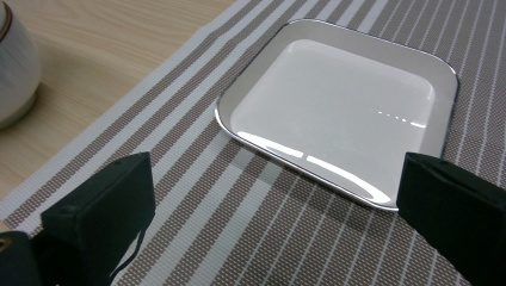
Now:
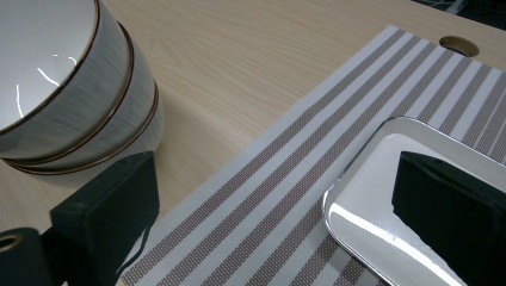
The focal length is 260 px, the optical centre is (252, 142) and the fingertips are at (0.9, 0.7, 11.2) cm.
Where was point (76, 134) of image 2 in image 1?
out of view
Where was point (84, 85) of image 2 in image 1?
out of view
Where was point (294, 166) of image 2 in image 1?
[196, 85]
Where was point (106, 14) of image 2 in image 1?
out of view
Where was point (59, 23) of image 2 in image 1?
out of view
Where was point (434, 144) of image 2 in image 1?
[341, 42]
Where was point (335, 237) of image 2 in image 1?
[239, 139]
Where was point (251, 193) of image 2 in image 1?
[150, 117]
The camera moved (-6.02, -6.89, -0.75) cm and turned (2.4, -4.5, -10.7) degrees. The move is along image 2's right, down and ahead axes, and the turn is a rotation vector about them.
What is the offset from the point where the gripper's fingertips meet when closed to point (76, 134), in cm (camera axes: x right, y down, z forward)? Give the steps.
Same point in image 1: out of view, so can't triangulate
Depth ≈ 14.5 cm
Right of the camera = (x − centre x) × depth / focal length = (76 − 252) × 14.5 / 260 = -9.8 cm
Down from the camera = (y − centre y) × depth / focal length = (134 − 142) × 14.5 / 260 = -0.4 cm
Offset = (right, down, depth) − fingertips = (-9.8, -0.4, 14.5) − (0.9, 0.7, 11.2) = (-10.7, -1.1, 3.3) cm
If I closed now, would that point be between the fingertips? no
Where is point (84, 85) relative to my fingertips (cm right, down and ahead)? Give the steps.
Same point in image 1: out of view, so can't triangulate
Depth ≈ 13.4 cm
Right of the camera ≈ -8.8 cm
Down from the camera ≈ -3.0 cm
Offset = (right, down, depth) − fingertips = (-8.8, -3.0, 13.4) − (0.9, 0.7, 11.2) = (-9.7, -3.7, 2.2) cm
If I closed now, would that point be between the fingertips? no
